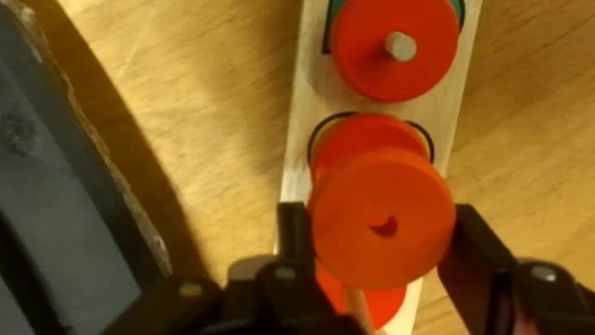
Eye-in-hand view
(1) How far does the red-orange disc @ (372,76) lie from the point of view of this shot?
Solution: 0.186 meters or so.
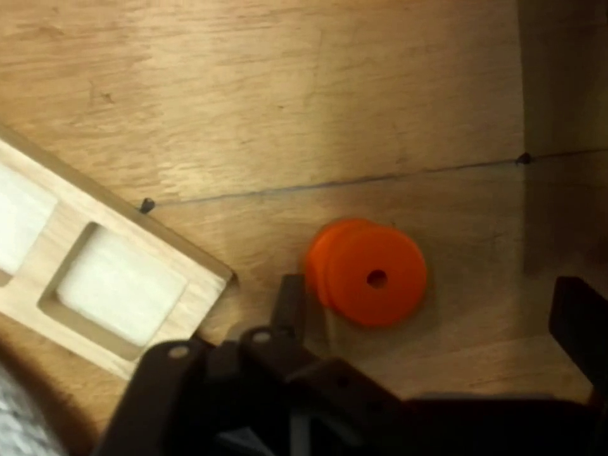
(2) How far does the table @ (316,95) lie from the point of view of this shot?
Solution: 0.171 meters or so.
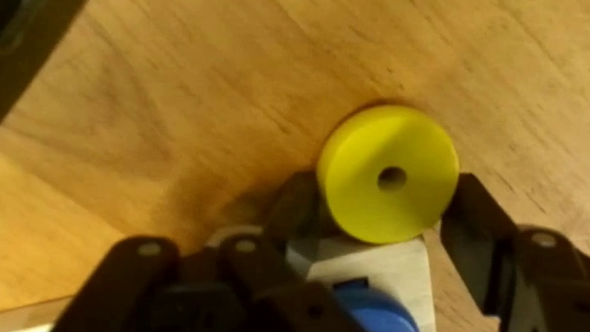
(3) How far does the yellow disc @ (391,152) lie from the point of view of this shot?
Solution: 0.155 meters or so.
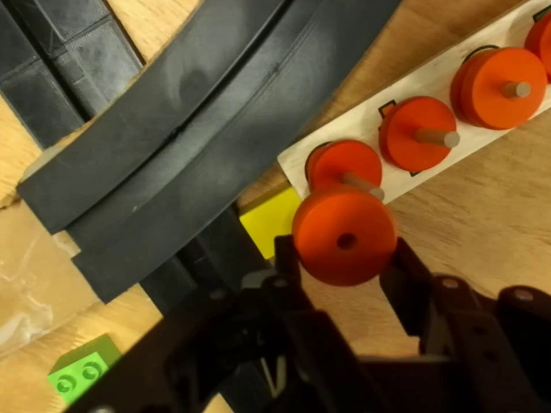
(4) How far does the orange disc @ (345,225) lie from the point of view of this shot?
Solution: 0.156 meters or so.
